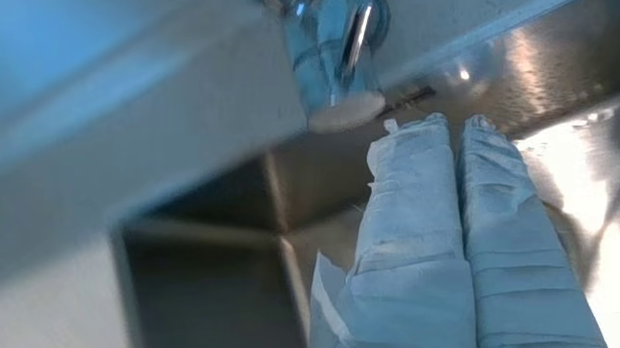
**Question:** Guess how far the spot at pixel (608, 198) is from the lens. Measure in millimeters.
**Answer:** Around 524 mm.

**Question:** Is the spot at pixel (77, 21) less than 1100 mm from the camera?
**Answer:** Yes.

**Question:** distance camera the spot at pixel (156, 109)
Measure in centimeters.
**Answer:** Around 55.5 cm.

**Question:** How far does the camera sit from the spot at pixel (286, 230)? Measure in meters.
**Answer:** Around 0.674 m.

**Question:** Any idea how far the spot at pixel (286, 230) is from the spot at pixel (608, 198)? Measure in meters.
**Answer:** Around 0.325 m.

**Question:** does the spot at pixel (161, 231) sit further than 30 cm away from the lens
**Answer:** Yes.

